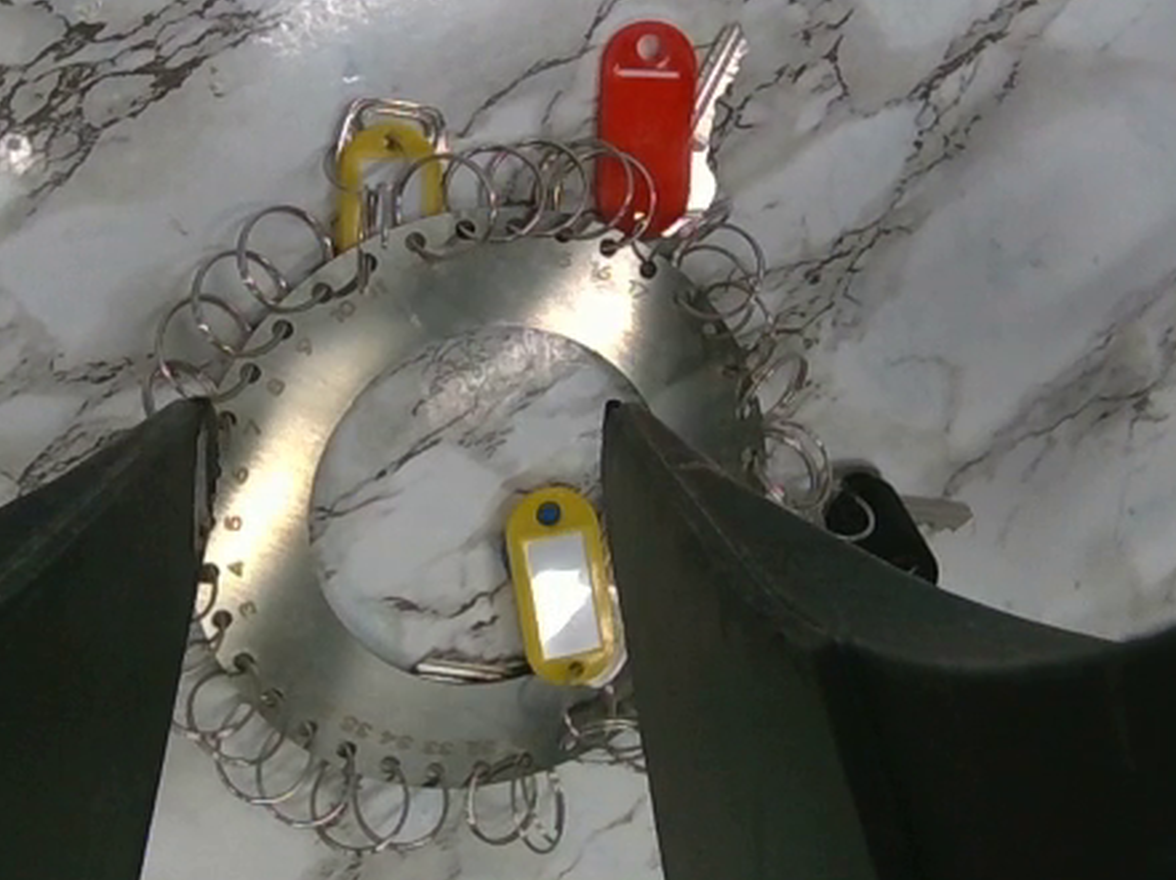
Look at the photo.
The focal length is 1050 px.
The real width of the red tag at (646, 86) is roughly 0.8 inches.
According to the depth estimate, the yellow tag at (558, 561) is 9.6 inches from the camera.
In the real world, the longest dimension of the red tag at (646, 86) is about 1.7 inches.
